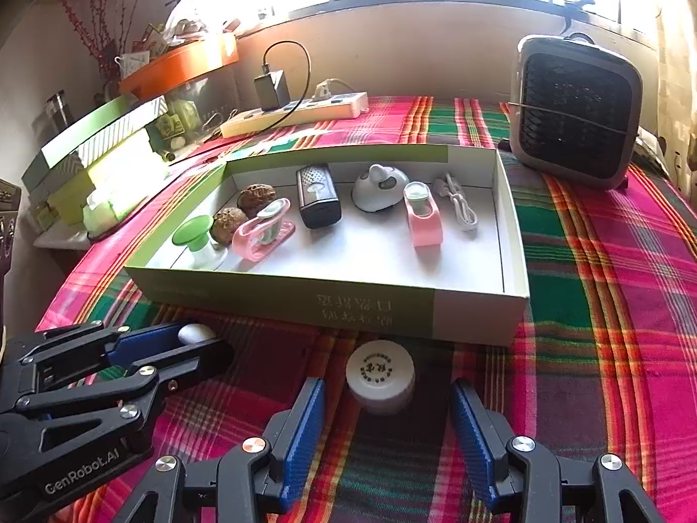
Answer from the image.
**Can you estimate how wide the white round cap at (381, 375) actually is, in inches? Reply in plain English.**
A grasp on the white round cap at (381, 375) requires a jaw opening of about 1.0 inches.

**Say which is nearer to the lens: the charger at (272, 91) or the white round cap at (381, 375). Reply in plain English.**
Of the charger at (272, 91) and the white round cap at (381, 375), nearest the camera position is the white round cap.

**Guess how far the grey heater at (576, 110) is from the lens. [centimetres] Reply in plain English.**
The grey heater at (576, 110) lies at roughly 17.7 centimetres from the camera.

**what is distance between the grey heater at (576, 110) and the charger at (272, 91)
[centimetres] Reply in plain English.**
The estimated distance from the charger at (272, 91) to the grey heater at (576, 110) is 43.4 centimetres.

